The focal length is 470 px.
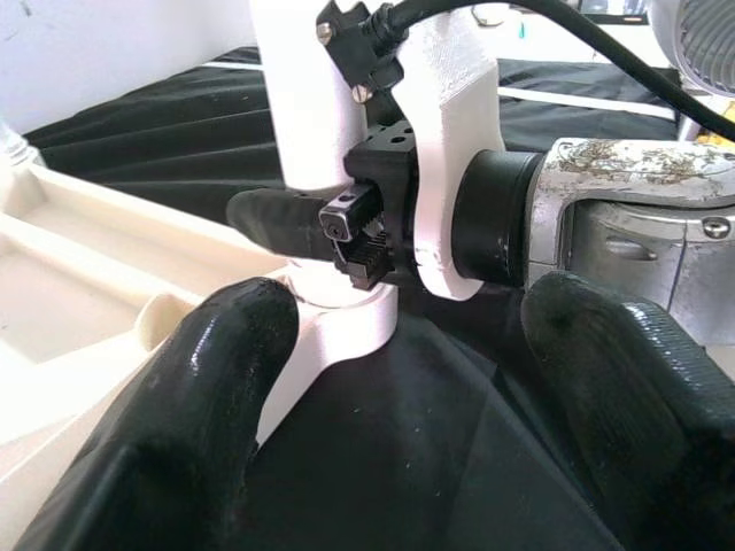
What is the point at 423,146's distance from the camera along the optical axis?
5.20 inches

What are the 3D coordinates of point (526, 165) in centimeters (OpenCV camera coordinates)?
(4.4, -3.0, 13.3)

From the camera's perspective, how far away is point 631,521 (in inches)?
2.60

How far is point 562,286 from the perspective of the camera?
88 millimetres

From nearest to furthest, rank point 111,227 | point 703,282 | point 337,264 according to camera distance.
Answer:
point 703,282 < point 337,264 < point 111,227

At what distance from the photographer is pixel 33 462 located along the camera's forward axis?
12.1 centimetres

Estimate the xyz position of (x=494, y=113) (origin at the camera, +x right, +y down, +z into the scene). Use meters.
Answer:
(0.040, -0.051, 0.150)

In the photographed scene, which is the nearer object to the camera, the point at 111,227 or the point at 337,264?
the point at 337,264

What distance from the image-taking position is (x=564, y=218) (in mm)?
123

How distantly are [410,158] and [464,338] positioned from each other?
0.436 ft

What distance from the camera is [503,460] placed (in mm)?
191

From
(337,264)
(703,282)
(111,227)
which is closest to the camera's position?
(703,282)

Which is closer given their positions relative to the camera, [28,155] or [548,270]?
[548,270]

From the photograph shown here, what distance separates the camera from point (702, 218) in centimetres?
10.6

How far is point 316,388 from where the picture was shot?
23.1cm

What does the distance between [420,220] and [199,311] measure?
0.080 m

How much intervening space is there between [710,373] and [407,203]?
97mm

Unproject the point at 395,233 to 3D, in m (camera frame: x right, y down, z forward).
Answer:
(0.008, -0.012, 0.151)

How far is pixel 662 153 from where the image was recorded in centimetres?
11.8

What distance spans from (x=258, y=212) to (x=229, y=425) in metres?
0.124

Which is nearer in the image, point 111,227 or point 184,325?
point 184,325

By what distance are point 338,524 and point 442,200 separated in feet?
0.428

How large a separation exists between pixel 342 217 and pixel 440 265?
3.4cm
